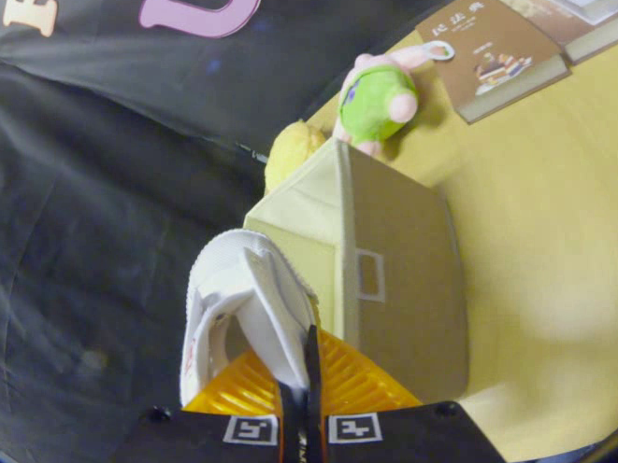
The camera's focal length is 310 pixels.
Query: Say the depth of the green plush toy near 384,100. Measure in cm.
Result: 35.7
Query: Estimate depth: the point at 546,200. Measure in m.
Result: 0.235
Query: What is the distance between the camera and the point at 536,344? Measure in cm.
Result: 20.8
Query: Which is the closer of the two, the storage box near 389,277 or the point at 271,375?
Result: point at 271,375
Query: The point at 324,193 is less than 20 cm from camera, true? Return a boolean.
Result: False
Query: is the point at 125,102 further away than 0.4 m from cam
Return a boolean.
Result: True
